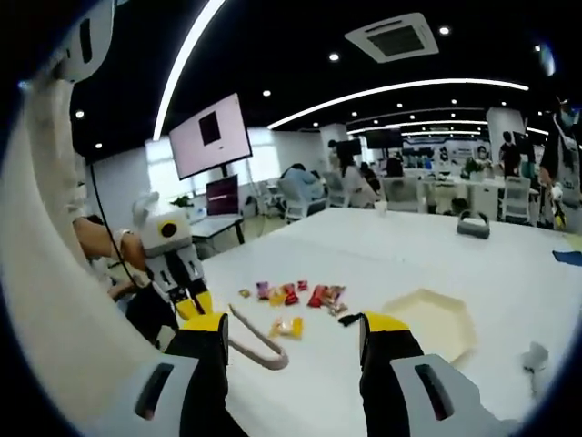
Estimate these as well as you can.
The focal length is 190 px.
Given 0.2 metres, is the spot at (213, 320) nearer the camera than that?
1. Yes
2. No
1
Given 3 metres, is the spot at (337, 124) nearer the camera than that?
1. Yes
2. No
2
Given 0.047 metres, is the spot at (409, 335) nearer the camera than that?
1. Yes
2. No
2
